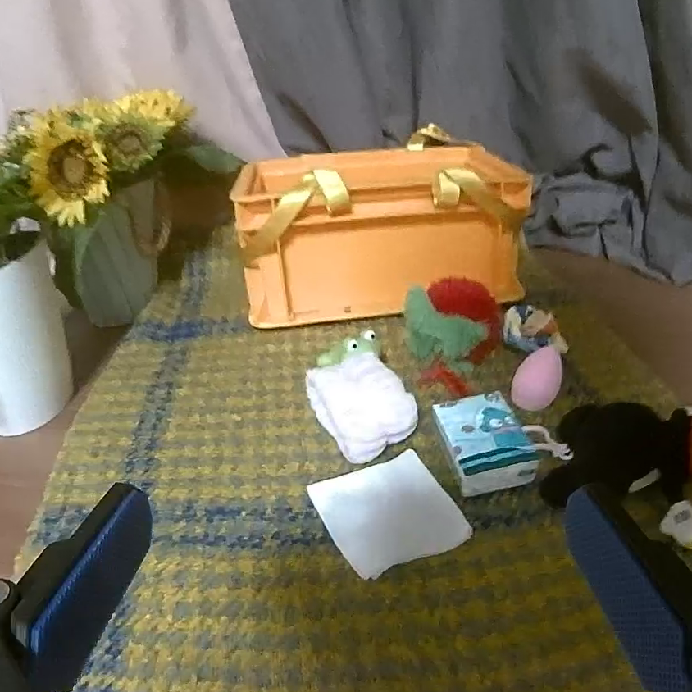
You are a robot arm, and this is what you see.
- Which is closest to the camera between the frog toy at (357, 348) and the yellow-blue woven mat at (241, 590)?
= yellow-blue woven mat
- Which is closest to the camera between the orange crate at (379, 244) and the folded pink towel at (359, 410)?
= folded pink towel
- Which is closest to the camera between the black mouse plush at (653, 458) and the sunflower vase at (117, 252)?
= black mouse plush
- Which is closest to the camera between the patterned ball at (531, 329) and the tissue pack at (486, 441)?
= tissue pack
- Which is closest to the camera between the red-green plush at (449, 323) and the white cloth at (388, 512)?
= white cloth
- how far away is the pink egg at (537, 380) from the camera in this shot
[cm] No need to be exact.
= 37
